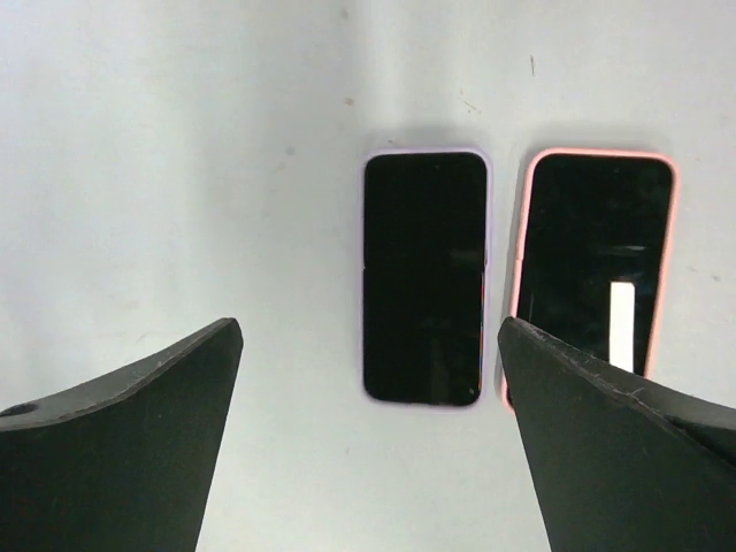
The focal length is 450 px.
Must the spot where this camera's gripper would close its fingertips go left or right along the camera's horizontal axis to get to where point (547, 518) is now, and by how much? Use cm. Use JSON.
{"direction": "right", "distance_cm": 4.5}

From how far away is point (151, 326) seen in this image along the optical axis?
1.032 feet

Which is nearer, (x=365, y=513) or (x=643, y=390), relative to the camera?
(x=643, y=390)

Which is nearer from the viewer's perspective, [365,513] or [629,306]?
[629,306]

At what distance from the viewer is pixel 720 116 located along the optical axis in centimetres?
23.2

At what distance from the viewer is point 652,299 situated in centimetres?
24.1

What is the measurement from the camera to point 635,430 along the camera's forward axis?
0.241 feet

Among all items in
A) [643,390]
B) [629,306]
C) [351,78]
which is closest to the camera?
[643,390]

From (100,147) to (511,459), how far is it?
337 millimetres

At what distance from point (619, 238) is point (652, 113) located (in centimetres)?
6.9

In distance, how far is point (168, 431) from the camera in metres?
0.098

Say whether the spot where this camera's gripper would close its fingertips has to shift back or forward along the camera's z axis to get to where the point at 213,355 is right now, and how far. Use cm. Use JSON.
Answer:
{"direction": "back", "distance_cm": 2.5}

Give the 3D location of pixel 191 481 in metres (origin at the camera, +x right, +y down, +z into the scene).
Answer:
(-0.045, 0.050, 0.110)

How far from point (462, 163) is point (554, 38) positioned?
0.082m

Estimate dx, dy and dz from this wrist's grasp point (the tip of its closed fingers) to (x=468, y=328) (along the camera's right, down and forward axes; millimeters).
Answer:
(58, 12, 117)

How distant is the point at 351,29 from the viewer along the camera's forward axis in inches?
10.40

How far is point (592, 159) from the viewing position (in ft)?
0.790

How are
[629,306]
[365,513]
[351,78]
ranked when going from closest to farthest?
[629,306] → [351,78] → [365,513]

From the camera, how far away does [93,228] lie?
311 mm

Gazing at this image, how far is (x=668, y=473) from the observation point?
0.215ft

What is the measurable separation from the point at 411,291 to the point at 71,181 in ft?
0.816

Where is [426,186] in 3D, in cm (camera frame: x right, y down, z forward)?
(3.1, -5.4, 26.3)

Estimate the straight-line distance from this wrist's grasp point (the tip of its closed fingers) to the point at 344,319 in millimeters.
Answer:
138

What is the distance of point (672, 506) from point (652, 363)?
0.214m

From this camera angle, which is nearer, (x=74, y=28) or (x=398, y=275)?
(x=398, y=275)

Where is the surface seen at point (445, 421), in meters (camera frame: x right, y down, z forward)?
(0.045, 0.088, 0.277)

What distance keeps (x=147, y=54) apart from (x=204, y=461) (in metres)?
0.280
